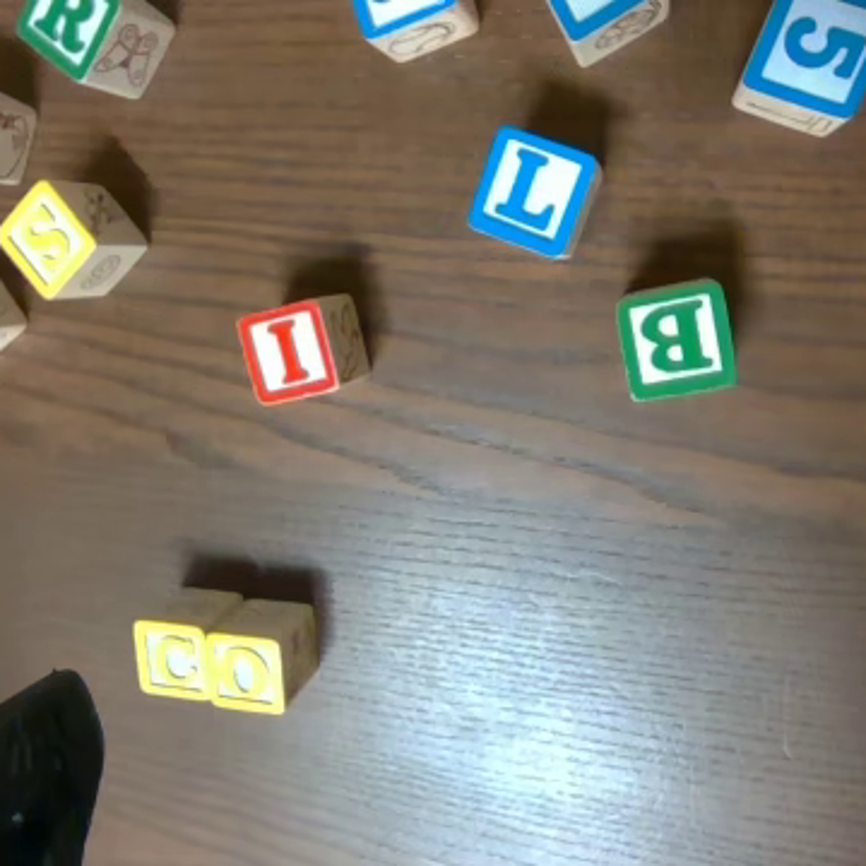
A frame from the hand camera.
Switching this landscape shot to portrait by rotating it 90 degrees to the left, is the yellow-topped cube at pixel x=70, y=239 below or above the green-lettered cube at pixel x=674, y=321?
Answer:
Below
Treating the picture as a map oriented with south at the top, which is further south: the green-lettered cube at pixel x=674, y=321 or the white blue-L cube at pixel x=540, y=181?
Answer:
The white blue-L cube
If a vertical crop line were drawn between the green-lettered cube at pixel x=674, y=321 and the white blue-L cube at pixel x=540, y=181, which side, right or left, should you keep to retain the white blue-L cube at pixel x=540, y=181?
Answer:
Left
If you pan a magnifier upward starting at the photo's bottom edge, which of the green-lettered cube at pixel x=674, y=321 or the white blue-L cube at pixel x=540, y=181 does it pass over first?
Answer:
The green-lettered cube
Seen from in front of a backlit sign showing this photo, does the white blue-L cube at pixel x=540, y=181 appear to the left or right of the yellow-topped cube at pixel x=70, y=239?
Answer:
Right
